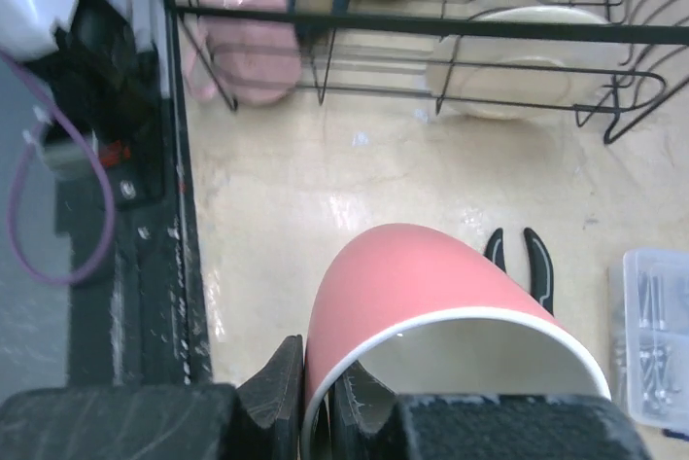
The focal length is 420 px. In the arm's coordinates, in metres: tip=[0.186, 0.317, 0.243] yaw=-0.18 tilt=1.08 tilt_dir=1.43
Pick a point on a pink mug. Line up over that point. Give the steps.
Pink mug: at (421, 313)
Where the gripper would land: (317, 342)
Error right in the picture ≈ 0.026 m
Error up in the picture ≈ 0.001 m
Picture right, in the arm's axes = (cos(yaw), sin(yaw)) = (cos(-0.18), sin(-0.18)) = (0.984, -0.179)
Picture up, in the arm's axes = (-sin(yaw), cos(yaw)) = (0.179, 0.984)
Move = error right × picture right + error up × picture up = 0.026 × (0.984, -0.179) + 0.001 × (0.179, 0.984) = (0.026, -0.004) m
Goal = tip + move = (0.186, 0.317) + (0.026, -0.004) = (0.212, 0.313) m
Length of the move = √(0.026² + (-0.004)²) = 0.026 m
Lined up already (within 0.02 m)? 0.026 ≥ 0.02, so no
